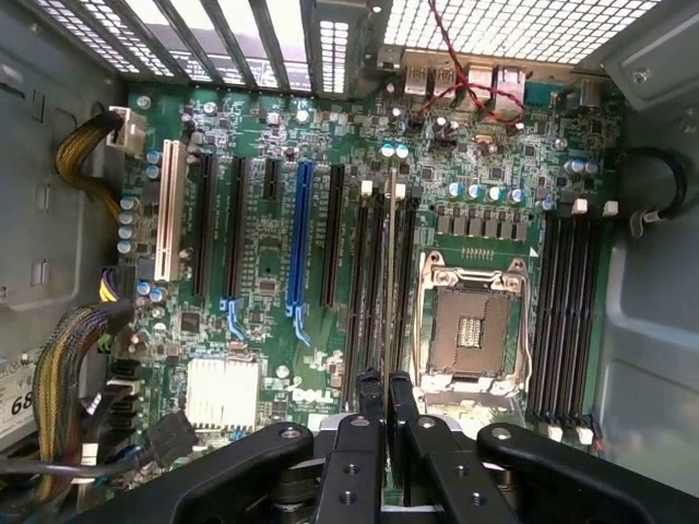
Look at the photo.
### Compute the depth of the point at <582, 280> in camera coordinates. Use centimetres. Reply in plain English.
In camera coordinates, the point at <582, 280> has a depth of 28.7 centimetres.

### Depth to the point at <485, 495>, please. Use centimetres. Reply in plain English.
Seen from the camera, the point at <485, 495> lies at a depth of 7.6 centimetres.

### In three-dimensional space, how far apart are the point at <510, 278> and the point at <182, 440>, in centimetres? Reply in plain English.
The direct distance between the point at <510, 278> and the point at <182, 440> works out to 22.1 centimetres.

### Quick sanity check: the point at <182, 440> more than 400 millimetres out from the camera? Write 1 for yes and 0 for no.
0

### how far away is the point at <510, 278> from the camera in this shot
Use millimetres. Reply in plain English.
The point at <510, 278> lies at roughly 281 millimetres from the camera.

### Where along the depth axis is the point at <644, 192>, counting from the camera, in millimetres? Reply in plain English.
Looking through the camera, the point at <644, 192> is about 262 millimetres away.

